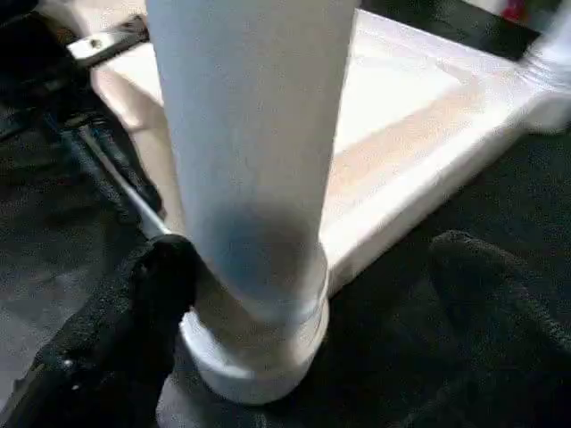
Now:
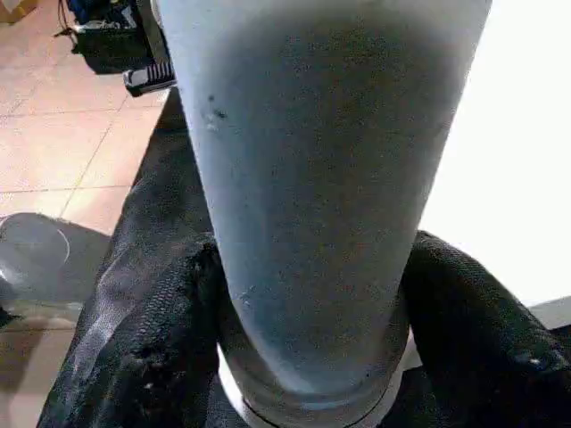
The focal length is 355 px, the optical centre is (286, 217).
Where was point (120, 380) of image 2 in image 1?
on the gripper
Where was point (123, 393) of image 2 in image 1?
on the gripper
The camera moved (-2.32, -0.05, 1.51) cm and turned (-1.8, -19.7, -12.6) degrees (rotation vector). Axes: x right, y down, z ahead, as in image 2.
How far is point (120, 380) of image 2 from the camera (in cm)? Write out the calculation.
Same point in image 1: it moves with the camera, so can't triangulate
Depth: about 5.8 cm
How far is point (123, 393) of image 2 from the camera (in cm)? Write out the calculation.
Same point in image 1: it moves with the camera, so can't triangulate
Depth: about 5.7 cm
